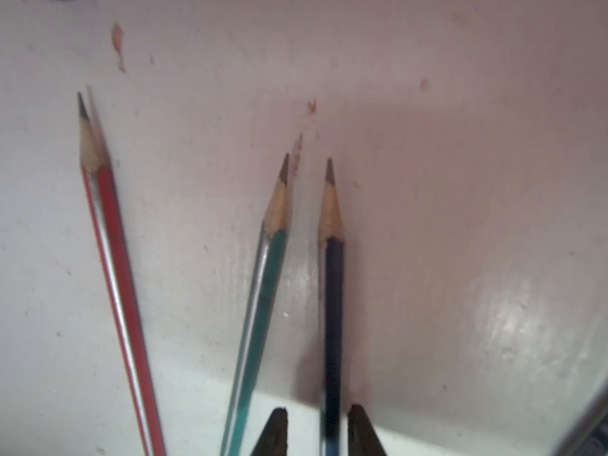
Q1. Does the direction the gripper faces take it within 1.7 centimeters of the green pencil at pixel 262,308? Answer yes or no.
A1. No

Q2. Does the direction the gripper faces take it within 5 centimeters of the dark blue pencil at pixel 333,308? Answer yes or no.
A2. Yes

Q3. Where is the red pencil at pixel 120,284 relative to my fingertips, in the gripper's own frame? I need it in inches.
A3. Left 2.8 inches, up 1.2 inches, forward 1.1 inches

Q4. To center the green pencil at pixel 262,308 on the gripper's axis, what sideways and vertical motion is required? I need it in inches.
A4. Left 0.7 inches, up 1.2 inches

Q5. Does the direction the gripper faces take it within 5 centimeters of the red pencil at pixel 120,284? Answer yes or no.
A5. No

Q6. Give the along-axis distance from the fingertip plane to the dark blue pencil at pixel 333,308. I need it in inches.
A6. Roughly 0.3 inches

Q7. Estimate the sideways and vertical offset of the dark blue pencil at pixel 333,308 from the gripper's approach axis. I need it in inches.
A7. Right 0.1 inches, up 1.4 inches

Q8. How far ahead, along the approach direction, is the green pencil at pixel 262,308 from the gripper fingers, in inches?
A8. Roughly 0.6 inches

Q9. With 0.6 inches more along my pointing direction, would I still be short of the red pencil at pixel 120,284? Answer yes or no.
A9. Yes

